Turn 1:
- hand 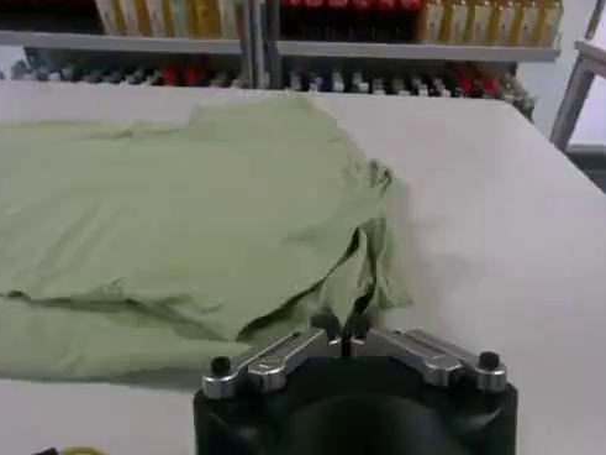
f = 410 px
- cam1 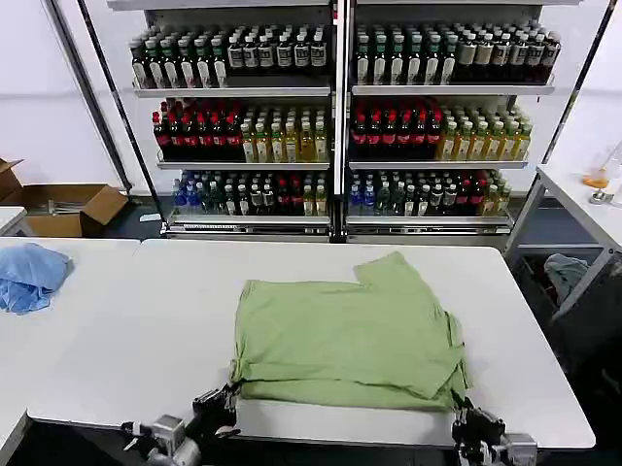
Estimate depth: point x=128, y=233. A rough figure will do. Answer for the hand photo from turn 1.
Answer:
Roughly 33 centimeters from the viewpoint.
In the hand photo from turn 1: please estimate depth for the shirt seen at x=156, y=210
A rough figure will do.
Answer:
36 centimeters from the camera.
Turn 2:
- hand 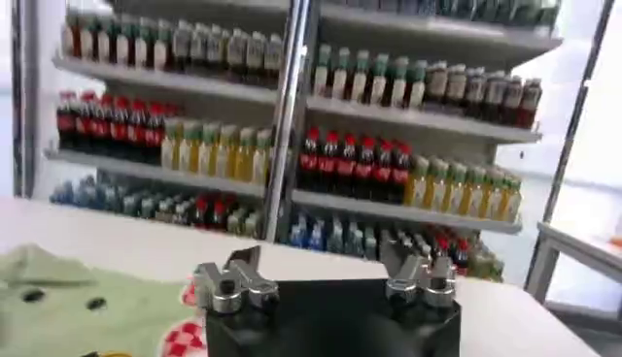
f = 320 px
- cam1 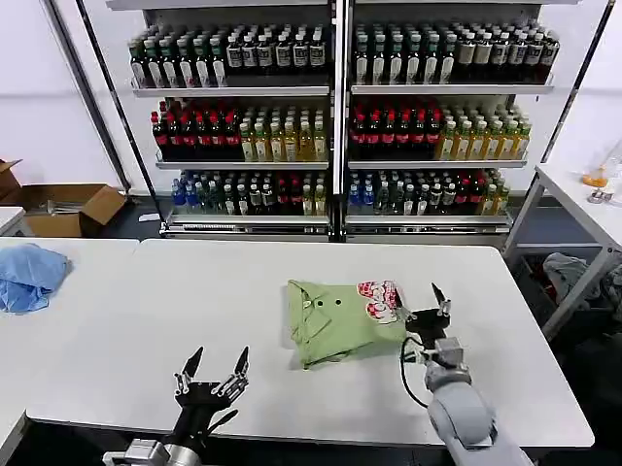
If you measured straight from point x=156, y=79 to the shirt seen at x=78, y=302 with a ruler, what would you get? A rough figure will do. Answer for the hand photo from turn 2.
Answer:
Roughly 111 centimeters in a straight line.
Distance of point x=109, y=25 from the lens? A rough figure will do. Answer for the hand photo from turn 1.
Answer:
Somewhere near 130 centimeters.
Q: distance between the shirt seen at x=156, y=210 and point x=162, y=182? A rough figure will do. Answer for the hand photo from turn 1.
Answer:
Roughly 5 centimeters.
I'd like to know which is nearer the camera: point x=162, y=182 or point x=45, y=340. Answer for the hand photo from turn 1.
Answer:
Point x=45, y=340 is closer.
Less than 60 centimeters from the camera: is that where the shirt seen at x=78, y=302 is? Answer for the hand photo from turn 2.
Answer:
Yes
